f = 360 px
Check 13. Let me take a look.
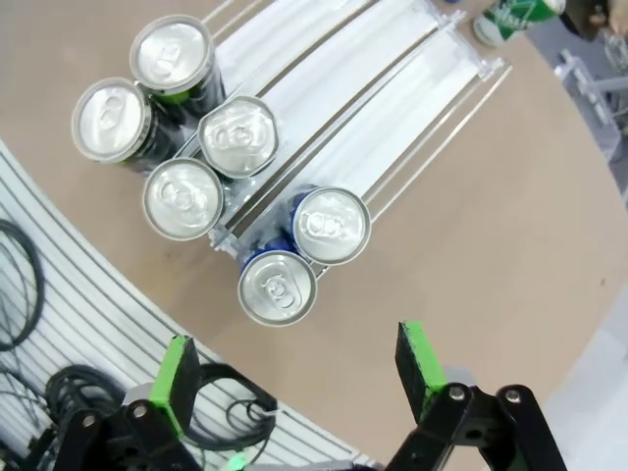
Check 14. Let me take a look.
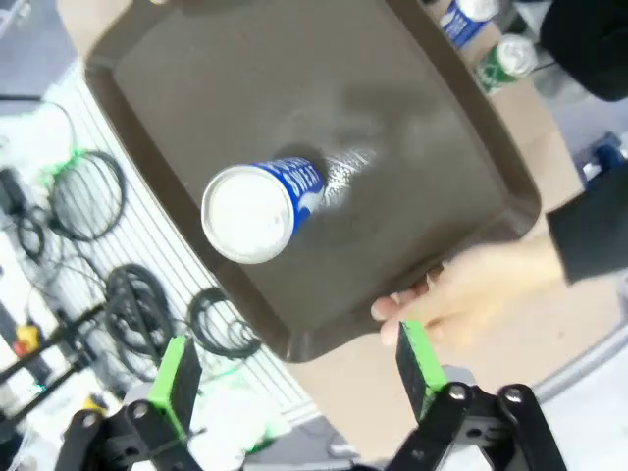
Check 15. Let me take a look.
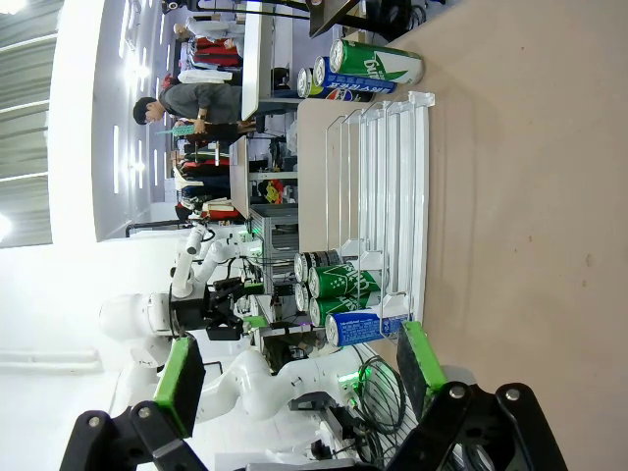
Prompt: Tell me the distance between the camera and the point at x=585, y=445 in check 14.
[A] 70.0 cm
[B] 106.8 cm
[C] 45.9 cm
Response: [B]

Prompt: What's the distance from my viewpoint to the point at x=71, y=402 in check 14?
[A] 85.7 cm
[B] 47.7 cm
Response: [A]

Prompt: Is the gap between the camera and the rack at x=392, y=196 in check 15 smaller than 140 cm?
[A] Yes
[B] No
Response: [A]

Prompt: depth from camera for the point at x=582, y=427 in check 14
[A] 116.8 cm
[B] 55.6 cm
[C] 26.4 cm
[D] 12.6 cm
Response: [A]

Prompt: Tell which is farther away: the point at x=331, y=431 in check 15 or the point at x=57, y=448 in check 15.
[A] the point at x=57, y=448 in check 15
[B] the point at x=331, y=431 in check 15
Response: [A]

